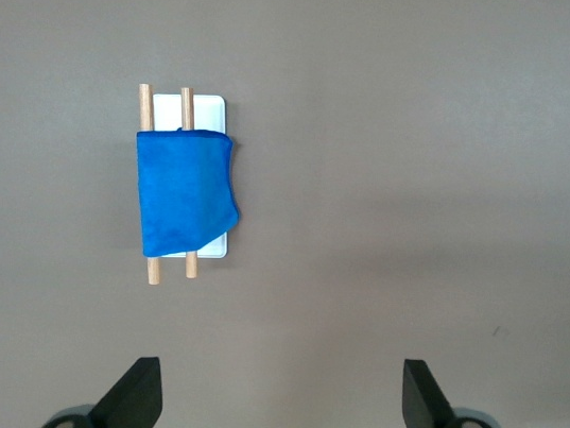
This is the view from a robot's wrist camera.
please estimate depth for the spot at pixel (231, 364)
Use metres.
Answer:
The z-distance from the camera to the spot at pixel (231, 364) is 0.674 m.
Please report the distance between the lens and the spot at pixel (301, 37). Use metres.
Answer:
In camera coordinates, the spot at pixel (301, 37) has a depth of 0.602 m.
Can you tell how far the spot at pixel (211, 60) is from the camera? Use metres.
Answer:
The camera sees the spot at pixel (211, 60) at a depth of 0.609 m.
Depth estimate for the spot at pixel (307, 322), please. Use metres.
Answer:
Along the camera's viewing axis, the spot at pixel (307, 322) is 0.662 m out.
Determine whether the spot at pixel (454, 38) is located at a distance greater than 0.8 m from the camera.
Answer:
no
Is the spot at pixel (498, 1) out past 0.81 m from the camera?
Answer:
no
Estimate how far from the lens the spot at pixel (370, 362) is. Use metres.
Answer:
Along the camera's viewing axis, the spot at pixel (370, 362) is 0.670 m out.
